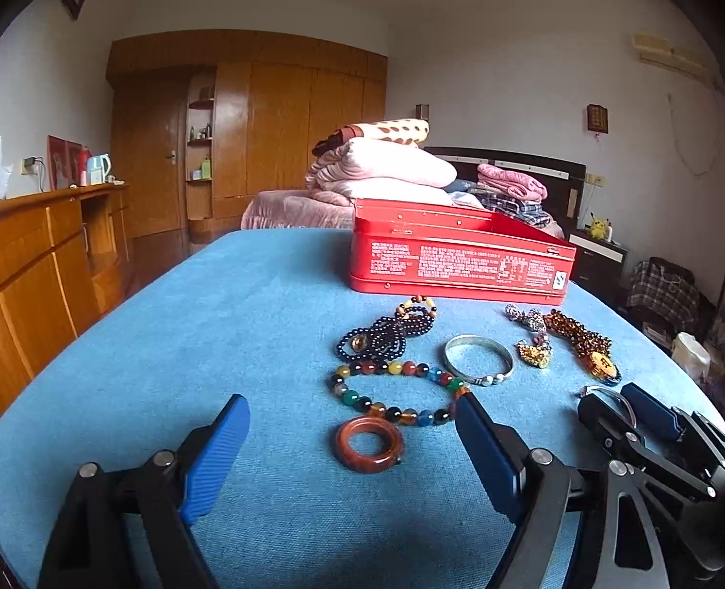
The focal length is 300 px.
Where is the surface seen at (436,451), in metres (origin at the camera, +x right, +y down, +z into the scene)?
(0.034, 0.069, 0.117)

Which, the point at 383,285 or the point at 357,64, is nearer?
the point at 383,285

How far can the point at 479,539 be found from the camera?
0.074 m

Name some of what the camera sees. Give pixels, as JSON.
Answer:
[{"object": "multicoloured bead bracelet", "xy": [396, 390]}, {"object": "reddish-brown ring", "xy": [370, 443]}]

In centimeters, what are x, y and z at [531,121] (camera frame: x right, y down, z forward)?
(157.4, -164.5, 210.6)

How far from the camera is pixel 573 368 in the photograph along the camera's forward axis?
0.175m

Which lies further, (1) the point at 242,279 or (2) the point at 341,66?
(2) the point at 341,66

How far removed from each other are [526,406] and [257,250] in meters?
0.378

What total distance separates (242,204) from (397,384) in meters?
3.497

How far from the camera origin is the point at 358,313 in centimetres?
23.8

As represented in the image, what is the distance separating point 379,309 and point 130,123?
4.127m

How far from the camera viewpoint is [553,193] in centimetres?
209.6

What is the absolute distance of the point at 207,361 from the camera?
0.165m

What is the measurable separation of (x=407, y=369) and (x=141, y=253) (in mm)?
3106

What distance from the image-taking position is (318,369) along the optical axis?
16.9 centimetres

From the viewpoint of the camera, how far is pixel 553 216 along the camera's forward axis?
2.142 metres

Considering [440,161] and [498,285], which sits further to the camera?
[440,161]

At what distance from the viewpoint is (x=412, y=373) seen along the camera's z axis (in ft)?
0.546
